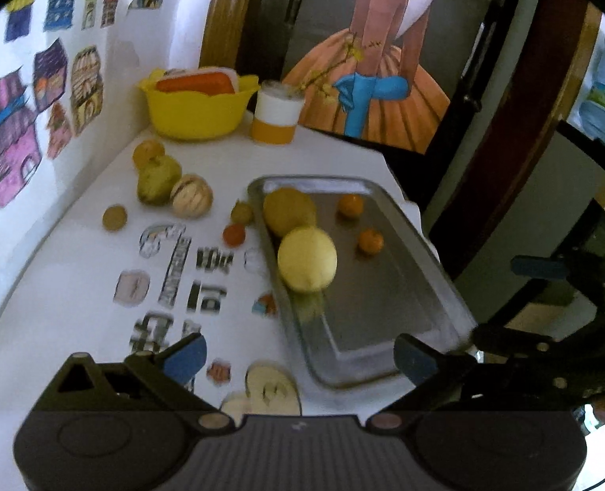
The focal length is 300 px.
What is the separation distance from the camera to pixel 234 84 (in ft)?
1.350

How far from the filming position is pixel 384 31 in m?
0.677

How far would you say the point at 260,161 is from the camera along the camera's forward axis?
45.3cm

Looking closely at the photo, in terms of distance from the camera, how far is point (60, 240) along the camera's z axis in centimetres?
23.8

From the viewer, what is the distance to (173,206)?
29.3 cm

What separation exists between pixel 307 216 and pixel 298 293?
3.23 inches

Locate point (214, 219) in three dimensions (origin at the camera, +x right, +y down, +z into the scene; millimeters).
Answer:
(-101, -31, 326)

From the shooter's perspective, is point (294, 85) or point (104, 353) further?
point (294, 85)

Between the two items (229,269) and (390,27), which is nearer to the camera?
(229,269)

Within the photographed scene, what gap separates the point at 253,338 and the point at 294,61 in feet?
2.547

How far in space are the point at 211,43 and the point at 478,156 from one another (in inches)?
36.60

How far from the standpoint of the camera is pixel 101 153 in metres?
0.330

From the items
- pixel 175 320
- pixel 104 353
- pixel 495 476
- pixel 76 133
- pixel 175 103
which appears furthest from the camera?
pixel 175 103

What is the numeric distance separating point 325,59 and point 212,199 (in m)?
0.665

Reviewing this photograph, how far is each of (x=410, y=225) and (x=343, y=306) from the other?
17.1 centimetres

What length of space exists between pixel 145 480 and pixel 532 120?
104.5 cm

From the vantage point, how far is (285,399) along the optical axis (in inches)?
7.73

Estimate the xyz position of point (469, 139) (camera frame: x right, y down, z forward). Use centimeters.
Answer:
(64.6, -42.3, 96.0)

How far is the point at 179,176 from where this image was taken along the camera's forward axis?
32.0 centimetres

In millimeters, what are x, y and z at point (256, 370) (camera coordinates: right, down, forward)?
(-36, 95, 209)

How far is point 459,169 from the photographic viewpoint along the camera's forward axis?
101.4 cm

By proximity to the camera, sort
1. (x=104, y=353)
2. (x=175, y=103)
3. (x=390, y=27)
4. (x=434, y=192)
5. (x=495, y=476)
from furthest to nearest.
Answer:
(x=434, y=192), (x=390, y=27), (x=175, y=103), (x=104, y=353), (x=495, y=476)

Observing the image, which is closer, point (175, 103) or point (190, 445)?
point (190, 445)
